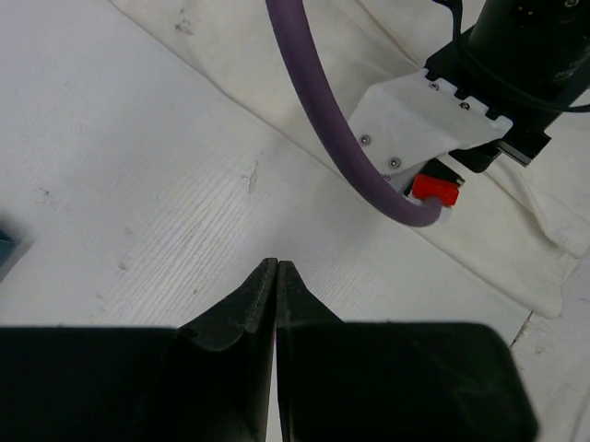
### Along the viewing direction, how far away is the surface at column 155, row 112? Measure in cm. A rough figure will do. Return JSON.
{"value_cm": 31}

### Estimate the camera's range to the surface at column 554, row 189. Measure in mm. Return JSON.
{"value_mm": 349}

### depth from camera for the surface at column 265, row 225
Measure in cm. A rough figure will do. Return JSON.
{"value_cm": 31}

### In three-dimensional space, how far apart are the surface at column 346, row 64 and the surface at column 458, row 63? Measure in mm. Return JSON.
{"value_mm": 146}

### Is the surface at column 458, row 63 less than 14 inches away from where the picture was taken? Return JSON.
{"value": true}

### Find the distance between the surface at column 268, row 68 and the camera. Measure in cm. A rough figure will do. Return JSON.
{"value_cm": 32}

